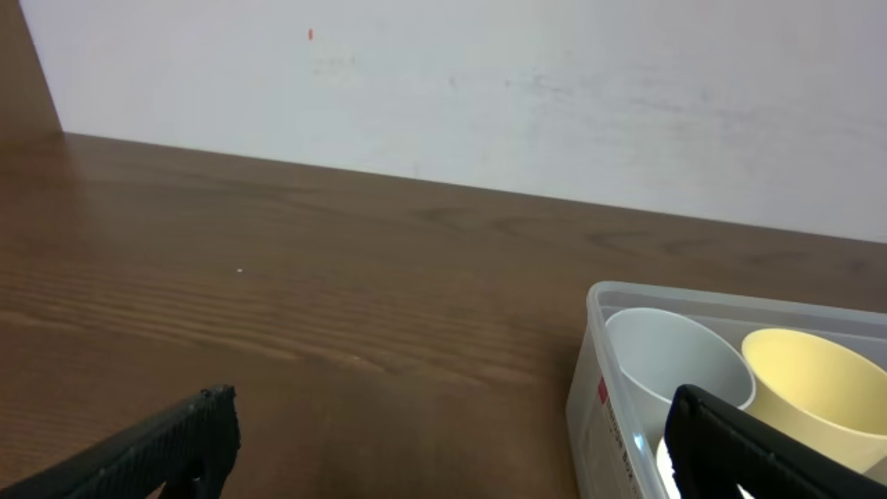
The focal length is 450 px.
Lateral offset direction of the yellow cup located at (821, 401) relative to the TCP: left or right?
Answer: Right, that's it.
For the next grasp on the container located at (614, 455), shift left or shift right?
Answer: That's right.
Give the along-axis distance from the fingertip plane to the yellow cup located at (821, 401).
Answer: 12 cm forward.
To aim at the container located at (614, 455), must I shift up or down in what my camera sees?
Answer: It's down.
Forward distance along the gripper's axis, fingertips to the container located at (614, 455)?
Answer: 7 cm along the approach axis.
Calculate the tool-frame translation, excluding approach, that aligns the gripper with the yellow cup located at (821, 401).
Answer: Move 21 cm right and 12 cm down.
